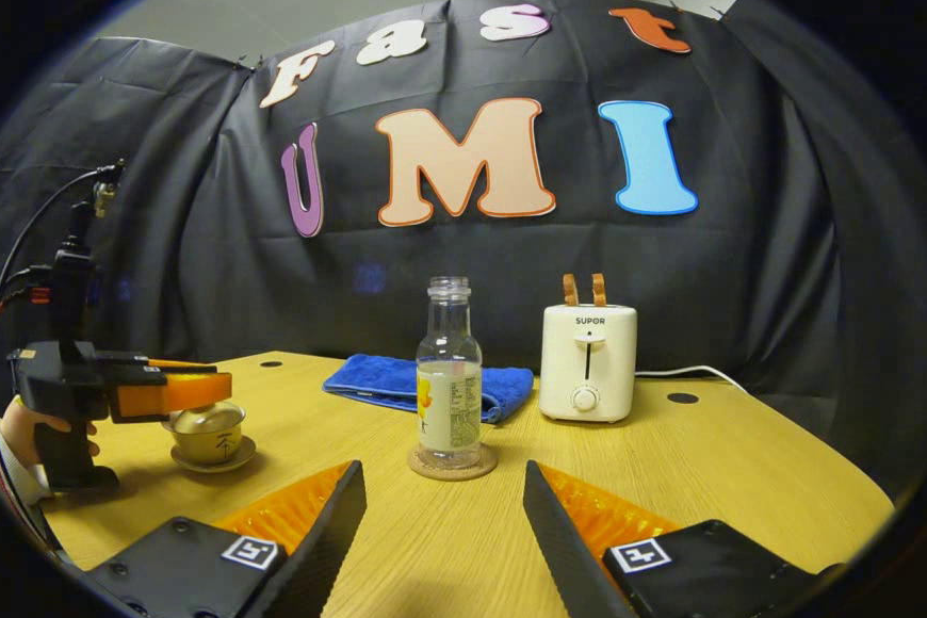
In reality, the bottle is 5.5 cm wide.
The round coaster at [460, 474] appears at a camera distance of 28.6 cm.
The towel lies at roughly 53.3 cm from the camera.
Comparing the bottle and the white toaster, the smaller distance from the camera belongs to the bottle.
